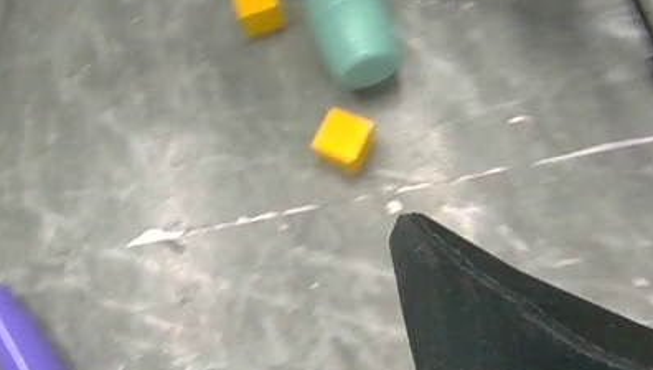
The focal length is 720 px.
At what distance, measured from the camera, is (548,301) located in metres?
0.104

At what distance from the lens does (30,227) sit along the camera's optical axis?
1.396 feet

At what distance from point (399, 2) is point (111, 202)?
8.35 inches

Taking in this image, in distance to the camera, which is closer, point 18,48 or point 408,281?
point 408,281

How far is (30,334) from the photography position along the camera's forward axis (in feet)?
1.260

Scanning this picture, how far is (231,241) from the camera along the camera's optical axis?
40.8cm

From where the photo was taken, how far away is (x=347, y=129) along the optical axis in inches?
15.39

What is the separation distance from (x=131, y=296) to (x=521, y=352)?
342 millimetres

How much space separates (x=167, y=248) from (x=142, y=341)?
0.054 meters

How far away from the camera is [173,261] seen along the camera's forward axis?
40.8cm

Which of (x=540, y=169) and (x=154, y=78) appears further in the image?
(x=154, y=78)

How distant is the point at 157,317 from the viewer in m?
0.400

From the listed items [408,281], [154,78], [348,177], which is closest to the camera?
[408,281]

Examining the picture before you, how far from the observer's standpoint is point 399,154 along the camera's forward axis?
41.0 cm

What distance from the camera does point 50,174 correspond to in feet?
1.423

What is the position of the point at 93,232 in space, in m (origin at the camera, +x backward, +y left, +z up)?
(-0.420, 0.141, -0.029)

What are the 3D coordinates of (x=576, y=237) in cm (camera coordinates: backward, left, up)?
(-38.7, -12.3, -2.5)

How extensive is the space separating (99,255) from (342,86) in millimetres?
175

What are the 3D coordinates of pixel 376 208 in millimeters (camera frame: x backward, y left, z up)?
(-403, -26, -13)

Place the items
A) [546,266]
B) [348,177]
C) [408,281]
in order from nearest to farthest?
[408,281]
[546,266]
[348,177]

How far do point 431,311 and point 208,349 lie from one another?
11.08 inches

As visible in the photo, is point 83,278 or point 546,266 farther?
point 83,278

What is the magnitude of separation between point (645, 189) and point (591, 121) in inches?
1.69
